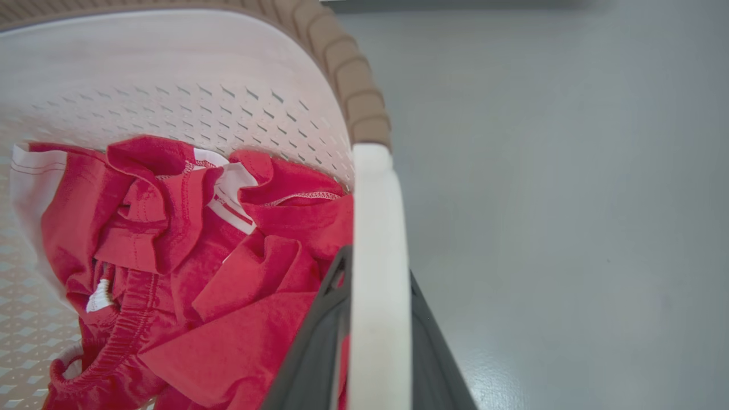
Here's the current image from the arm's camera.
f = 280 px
Operator: What distance is pixel (x=91, y=247) from the camera at? Roughly is fine. Tell me briefly.
Robot: Pixel (x=91, y=247) sits about 16 cm away.
Operator: in the picture how much farther away pixel (x=113, y=353) is than pixel (x=223, y=331)
Roughly is fine. Tell me briefly.
Robot: Depth difference is 3 cm.
Operator: Straight-line distance, pixel (x=549, y=14) to pixel (x=113, y=353)? Roughly is fine. Tell me briefly.
Robot: Roughly 31 cm in a straight line.
Operator: Answer this for the image: pixel (x=73, y=343) closer to the camera than pixel (x=244, y=128)? Write 1 for yes and 0 for no.
Robot: 0
Operator: What depth would a depth sensor at the camera report for pixel (x=549, y=14)? Roughly is fine. Tell me briefly.
Robot: Roughly 16 cm from the viewpoint.
